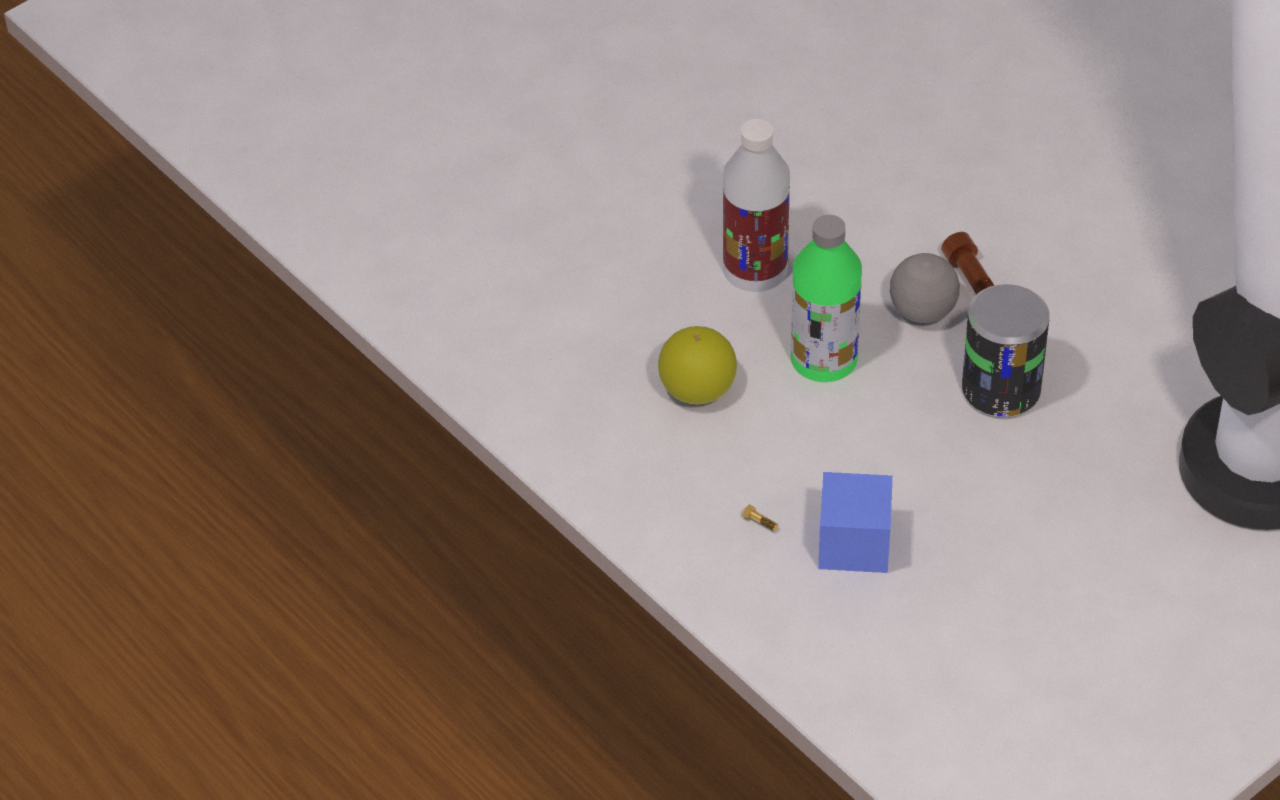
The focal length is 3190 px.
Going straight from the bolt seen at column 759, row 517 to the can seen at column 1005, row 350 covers 0.27 m.
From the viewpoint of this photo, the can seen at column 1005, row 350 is 2.89 m away.
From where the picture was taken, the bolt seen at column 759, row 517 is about 2.88 m away.
